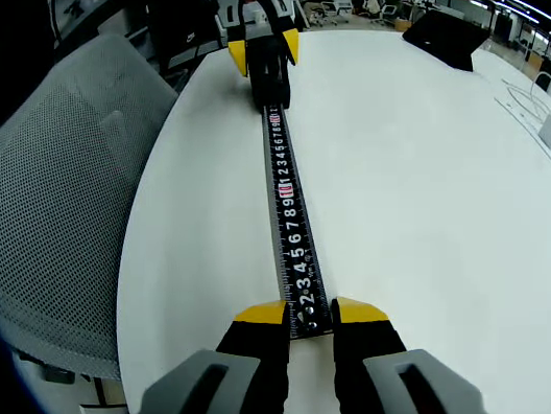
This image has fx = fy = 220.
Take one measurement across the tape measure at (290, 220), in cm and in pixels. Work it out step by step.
Real span: about 2.5 cm
Endpoints: (273, 225), (307, 217)
Span in the image = sqrt((307 - 273)^2 + (225 - 217)^2) = 35 px
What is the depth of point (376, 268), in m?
0.136
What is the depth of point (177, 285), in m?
0.136
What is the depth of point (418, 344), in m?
0.102
